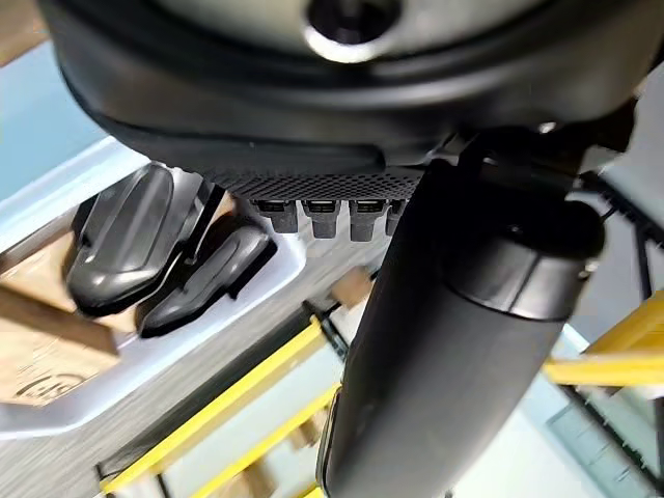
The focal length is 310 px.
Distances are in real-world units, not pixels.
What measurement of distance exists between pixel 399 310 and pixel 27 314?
1.722 feet

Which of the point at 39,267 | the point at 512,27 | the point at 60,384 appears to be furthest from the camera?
the point at 60,384

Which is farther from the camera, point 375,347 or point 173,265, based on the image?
point 173,265

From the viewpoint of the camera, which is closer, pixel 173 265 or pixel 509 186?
pixel 509 186

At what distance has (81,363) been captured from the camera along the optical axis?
48.3 cm

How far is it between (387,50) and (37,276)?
518 mm

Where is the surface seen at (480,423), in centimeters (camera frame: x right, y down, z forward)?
(2.6, 3.2, 6.1)

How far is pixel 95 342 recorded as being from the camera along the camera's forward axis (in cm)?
48.2

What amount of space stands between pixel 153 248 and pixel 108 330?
0.675 feet

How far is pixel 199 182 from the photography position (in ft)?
1.28

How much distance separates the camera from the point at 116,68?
0.143 feet

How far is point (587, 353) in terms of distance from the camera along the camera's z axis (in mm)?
619

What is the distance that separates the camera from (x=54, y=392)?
49.6cm

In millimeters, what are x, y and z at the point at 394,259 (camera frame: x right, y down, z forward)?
(9, 0, 61)

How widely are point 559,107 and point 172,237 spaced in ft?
1.51

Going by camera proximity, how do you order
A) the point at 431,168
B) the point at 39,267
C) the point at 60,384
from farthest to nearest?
the point at 60,384 → the point at 39,267 → the point at 431,168

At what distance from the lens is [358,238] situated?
0.557 feet

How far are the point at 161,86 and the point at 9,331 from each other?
1.671 ft

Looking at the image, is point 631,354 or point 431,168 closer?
point 431,168

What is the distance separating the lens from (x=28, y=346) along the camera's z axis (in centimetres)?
40.0

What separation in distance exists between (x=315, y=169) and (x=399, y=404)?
0.05m

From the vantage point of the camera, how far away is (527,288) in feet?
0.16

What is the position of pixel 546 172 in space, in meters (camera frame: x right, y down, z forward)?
(0.032, -0.014, 0.050)
